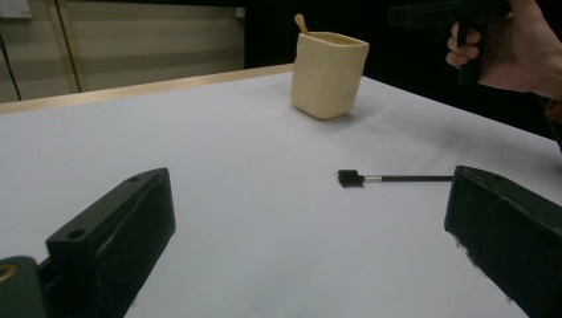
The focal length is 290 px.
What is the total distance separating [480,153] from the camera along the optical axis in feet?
1.333

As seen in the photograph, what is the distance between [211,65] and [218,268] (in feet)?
5.736

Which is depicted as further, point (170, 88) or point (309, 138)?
point (170, 88)

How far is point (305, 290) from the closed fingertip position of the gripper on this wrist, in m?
0.116

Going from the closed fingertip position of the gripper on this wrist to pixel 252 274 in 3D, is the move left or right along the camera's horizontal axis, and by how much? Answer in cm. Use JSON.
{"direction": "left", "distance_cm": 3.0}

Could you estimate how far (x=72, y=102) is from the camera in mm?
421

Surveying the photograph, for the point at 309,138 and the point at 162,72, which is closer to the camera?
the point at 309,138

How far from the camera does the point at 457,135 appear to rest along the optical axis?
0.450 metres

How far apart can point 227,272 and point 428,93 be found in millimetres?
953

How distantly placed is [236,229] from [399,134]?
0.996 feet

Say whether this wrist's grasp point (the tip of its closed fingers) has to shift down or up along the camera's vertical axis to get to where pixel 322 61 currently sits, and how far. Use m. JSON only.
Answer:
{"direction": "up", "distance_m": 0.136}

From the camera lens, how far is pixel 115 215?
65 mm

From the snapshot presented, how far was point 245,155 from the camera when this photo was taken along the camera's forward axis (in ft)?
1.065

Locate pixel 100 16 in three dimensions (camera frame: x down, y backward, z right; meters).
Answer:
(-0.622, -1.241, -0.786)

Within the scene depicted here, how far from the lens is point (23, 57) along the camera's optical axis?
1111mm

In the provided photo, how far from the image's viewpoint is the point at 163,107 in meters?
0.399

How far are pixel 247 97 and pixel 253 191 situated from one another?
0.239 metres

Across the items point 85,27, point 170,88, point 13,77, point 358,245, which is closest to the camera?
point 358,245

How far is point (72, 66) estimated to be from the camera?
4.081 ft

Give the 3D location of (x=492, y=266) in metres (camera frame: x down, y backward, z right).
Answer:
(0.029, -0.076, 0.056)

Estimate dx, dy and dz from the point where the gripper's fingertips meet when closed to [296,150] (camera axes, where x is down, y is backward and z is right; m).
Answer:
(-0.017, -0.236, 0.009)

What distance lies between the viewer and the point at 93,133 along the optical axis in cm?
32.2

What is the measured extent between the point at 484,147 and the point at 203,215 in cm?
41.8

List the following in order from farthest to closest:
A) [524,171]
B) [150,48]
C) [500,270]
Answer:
1. [150,48]
2. [524,171]
3. [500,270]

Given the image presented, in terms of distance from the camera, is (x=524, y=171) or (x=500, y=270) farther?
(x=524, y=171)

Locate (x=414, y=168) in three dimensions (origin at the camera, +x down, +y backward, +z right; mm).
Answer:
(12, -347, 163)

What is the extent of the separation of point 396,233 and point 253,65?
1.416 meters
